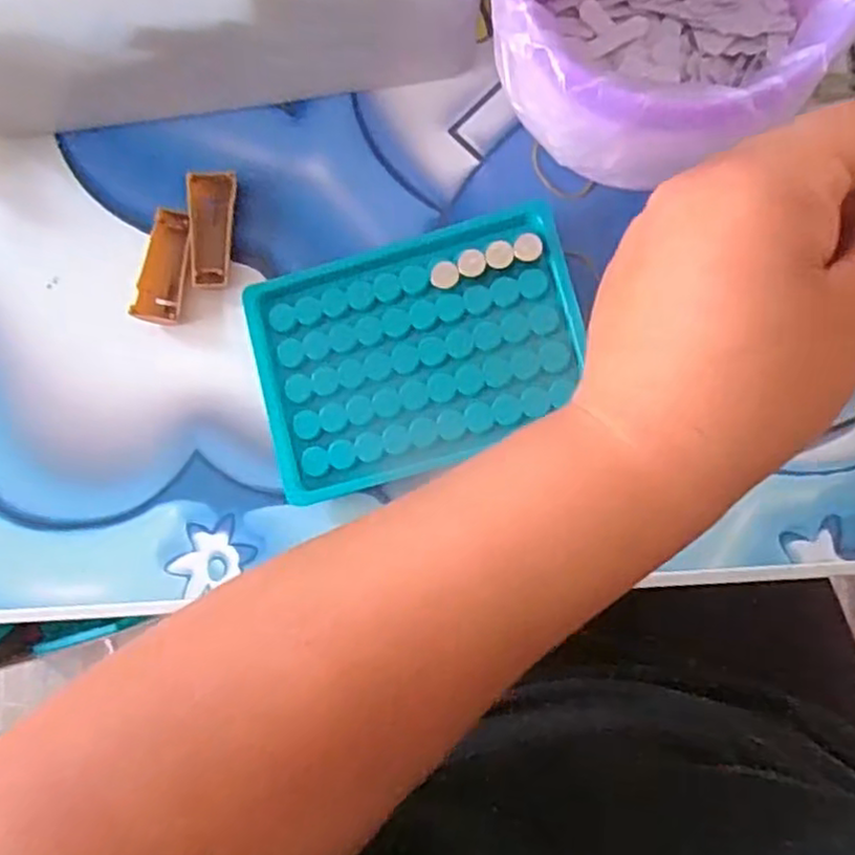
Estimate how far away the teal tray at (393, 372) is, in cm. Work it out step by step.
Edges: (264, 402), (580, 308)
True span ≈ 13.5 cm
Apparent span = √((580 - 264)² + (402 - 308)²) = 330 px
Focal length ≈ 720 px
Depth = focal length · true span / apparent span = 720 · 13.5 / 330 = 29.5 cm
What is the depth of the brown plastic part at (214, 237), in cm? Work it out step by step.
Edges: (211, 173), (211, 288)
True span ≈ 5.0 cm
Apparent span = 288 - 173 = 115 px
Depth = focal length · true span / apparent span = 720 · 5.0 / 115 = 31.3 cm
